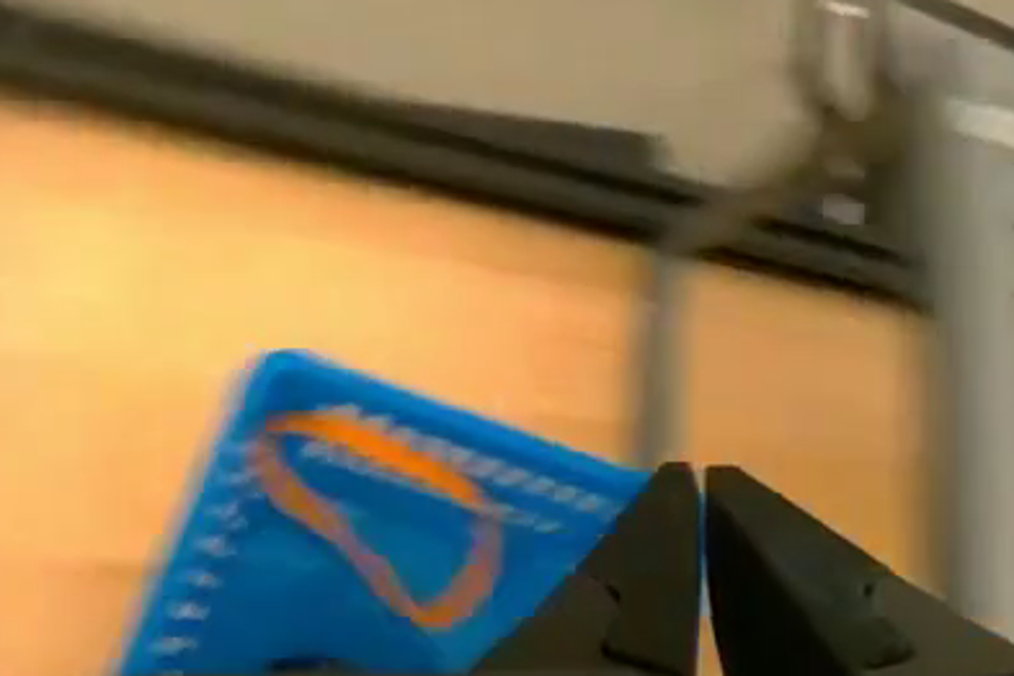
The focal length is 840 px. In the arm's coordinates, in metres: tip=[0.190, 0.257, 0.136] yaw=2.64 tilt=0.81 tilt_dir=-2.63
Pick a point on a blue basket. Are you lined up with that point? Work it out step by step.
Blue basket: at (390, 527)
Going straight down, the gripper lands at: (414, 556)
Error right in the picture ≈ -0.007 m
Error up in the picture ≈ 0.007 m
Picture right, in the arm's axes = (cos(yaw), sin(yaw)) = (cos(2.64), sin(2.64)) = (-0.877, 0.481)
Picture up, in the arm's axes = (-sin(yaw), cos(yaw)) = (-0.481, -0.877)
Move = error right × picture right + error up × picture up = -0.007 × (-0.877, 0.481) + 0.007 × (-0.481, -0.877) = (0.003, -0.010) m
Goal = tip + move = (0.190, 0.257) + (0.003, -0.010) = (0.193, 0.247) m
Distance to move = √(0.003² + (-0.010)²) = 0.010 m
Lined up (within 0.02 m)? 0.010 < 0.02, so yes
